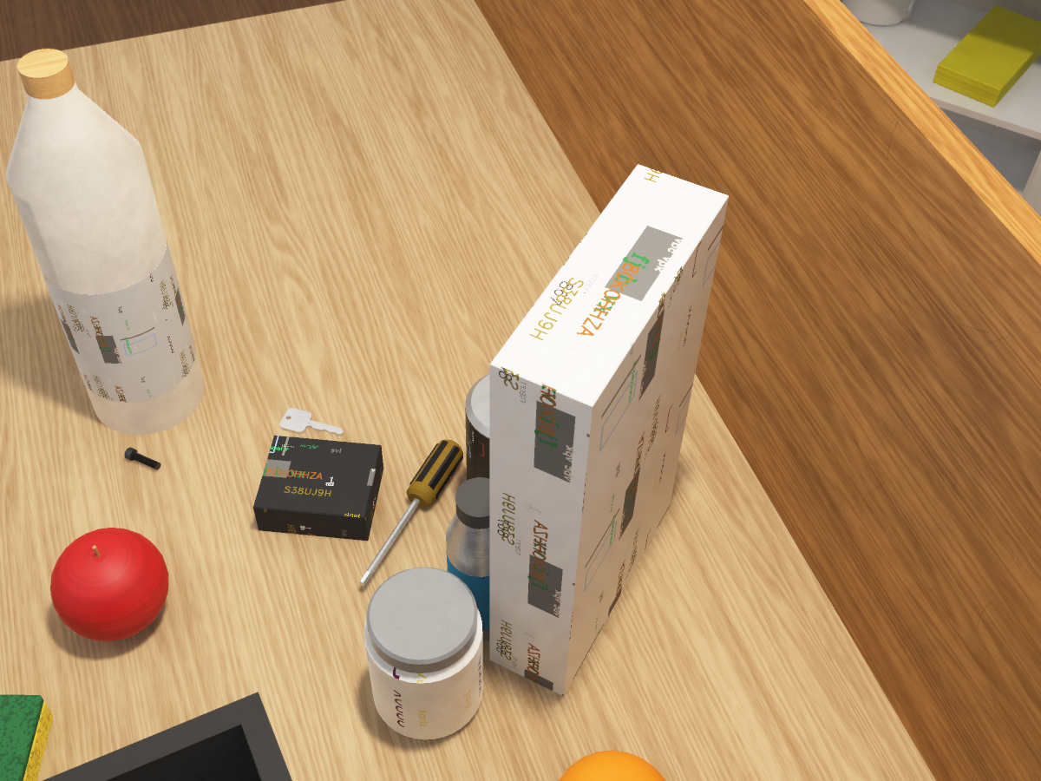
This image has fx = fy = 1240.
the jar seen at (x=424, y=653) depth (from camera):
73.5 centimetres.
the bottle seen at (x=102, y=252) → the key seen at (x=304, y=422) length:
21.9 centimetres.
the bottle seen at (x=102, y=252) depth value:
82.6 centimetres.
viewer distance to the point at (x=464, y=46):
131.3 centimetres.
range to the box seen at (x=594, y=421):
61.5 centimetres.
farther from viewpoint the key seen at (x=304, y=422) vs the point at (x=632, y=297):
The key seen at (x=304, y=422).
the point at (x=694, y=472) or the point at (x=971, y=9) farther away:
The point at (x=971, y=9).
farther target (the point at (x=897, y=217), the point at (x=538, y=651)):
The point at (x=538, y=651).
